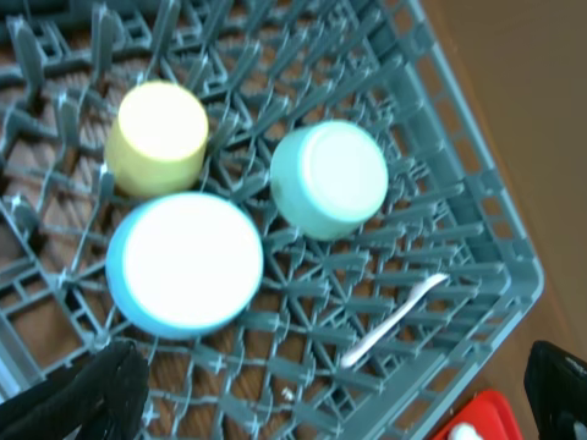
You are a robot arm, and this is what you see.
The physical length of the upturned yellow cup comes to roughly 9cm.
